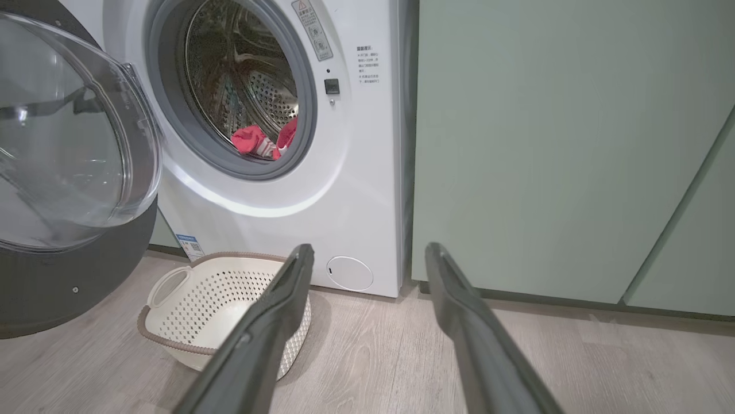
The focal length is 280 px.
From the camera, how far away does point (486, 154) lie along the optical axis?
18.04 inches

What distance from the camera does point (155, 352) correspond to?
0.649 metres

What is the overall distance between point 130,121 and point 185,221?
0.287m

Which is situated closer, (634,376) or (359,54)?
(359,54)

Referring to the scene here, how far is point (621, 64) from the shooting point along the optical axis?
35.1 cm

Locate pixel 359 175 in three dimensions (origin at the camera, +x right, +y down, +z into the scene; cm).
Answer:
(-1.8, -10.3, 52.0)

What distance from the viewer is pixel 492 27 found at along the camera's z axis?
0.361 m

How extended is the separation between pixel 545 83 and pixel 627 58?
9.9cm

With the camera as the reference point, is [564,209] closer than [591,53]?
No

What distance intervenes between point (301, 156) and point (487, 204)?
0.364m

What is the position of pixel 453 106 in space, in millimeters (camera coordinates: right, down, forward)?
(130, -192, 428)

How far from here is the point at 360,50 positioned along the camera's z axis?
40.2 cm

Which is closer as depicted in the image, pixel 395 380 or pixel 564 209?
pixel 564 209

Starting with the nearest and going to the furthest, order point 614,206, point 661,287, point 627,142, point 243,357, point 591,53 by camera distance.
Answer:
point 243,357
point 591,53
point 627,142
point 614,206
point 661,287

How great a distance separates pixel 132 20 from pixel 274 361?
699 mm

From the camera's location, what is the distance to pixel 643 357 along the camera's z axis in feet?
1.832

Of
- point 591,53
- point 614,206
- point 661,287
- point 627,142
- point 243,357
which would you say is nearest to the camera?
point 243,357

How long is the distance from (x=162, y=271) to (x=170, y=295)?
382 millimetres

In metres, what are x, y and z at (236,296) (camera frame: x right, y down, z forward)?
(-0.348, 0.173, 0.737)

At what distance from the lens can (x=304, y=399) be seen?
1.782 ft

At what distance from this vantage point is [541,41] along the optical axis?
358 mm

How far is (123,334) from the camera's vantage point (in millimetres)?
701

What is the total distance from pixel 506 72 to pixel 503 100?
0.037 metres
